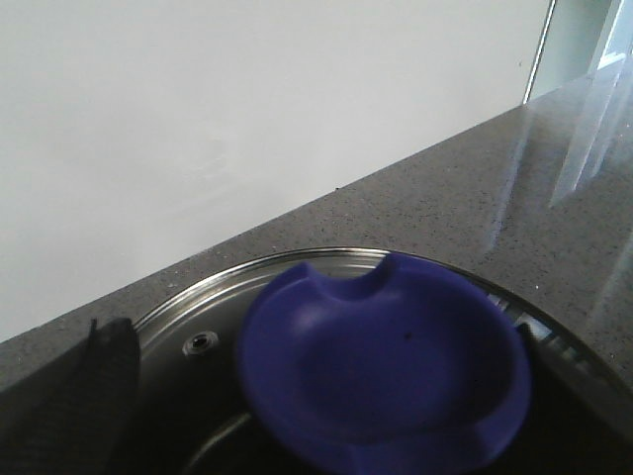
**In this picture, how far from the camera is the spot at pixel (477, 395)? Tell me briefly.**
Maybe 10.1 centimeters.

**Which of these two is further from the camera: the spot at pixel (606, 460), the spot at pixel (604, 367)? Tell me briefly.**
The spot at pixel (604, 367) sits farther back.

**What distance separates the spot at pixel (32, 70) from the camera? Tell me briefly.**
The camera is 27.7 centimeters from the spot at pixel (32, 70).

**which is nearer, the spot at pixel (480, 21) or the spot at pixel (392, 439)
Tell me briefly.**
the spot at pixel (392, 439)

**How far does the spot at pixel (114, 413) lie from the point of view of this shot? Tell me briefly.**
9.3 centimeters from the camera.

**how far away is the spot at pixel (32, 70) from the spot at pixel (114, 413)
Tell me briefly.**
Around 25.1 centimeters.

